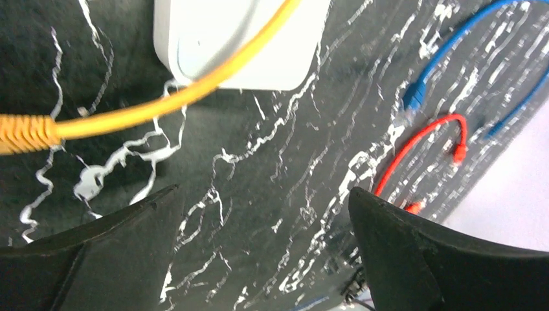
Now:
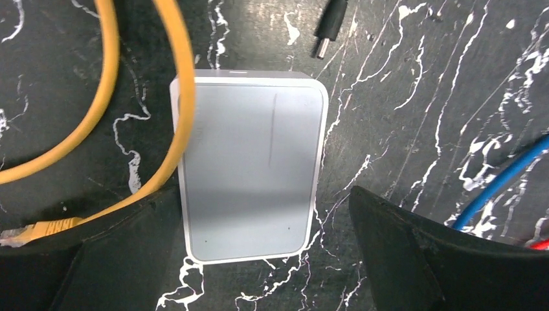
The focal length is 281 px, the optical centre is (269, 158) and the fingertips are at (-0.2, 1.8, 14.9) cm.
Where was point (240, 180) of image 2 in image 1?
out of view
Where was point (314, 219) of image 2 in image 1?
[315, 57]
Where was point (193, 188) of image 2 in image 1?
out of view
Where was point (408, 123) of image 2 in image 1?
out of view
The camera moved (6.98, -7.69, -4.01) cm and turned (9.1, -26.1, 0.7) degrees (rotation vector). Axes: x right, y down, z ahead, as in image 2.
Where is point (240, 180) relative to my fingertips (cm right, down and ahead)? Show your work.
Match in image 1: out of view, so can't triangulate
Estimated depth ≈ 13.6 cm
Right of the camera = (x - centre x) * depth / focal length = (240 - 269) * 13.6 / 281 = -1.4 cm
Down from the camera = (y - centre y) * depth / focal length = (180 - 158) * 13.6 / 281 = 1.1 cm
From the fingertips = (right, down, depth) - fingertips = (-1.4, 1.1, 13.6) - (-0.2, 1.8, 14.9) = (-1.2, -0.7, -1.3) cm
If I closed now, would that point be between the fingertips? maybe
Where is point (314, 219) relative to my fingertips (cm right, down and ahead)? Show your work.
Match in image 1: (315, 57)
Lens distortion: small
Without the rotation = (315, 57) rotated by (-9.1, 26.1, -0.7) degrees = (461, 89)
Shift in x = 461 - 314 = 147 px
Pixels from centre = 461 - 269 = 192 px
Depth = (focal length * move right - pixels from centre * move ahead) / shift = (281 * 6.98 - 192 * (-4.01)) / 147 = (1961.38 - (-769.92)) / 147 = 2731.3 / 147 = 18.6 cm
Right of the camera = (x - centre x) * depth / focal length = (314 - 269) * 18.6 / 281 = 3.0 cm
Down from the camera = (y - centre y) * depth / focal length = (219 - 158) * 18.6 / 281 = 4.0 cm
From the fingertips = (right, down, depth) - fingertips = (3.0, 4.0, 18.6) - (-0.2, 1.8, 14.9) = (3.2, 2.2, 3.7) cm
If I closed now, would that point be between the fingertips? no
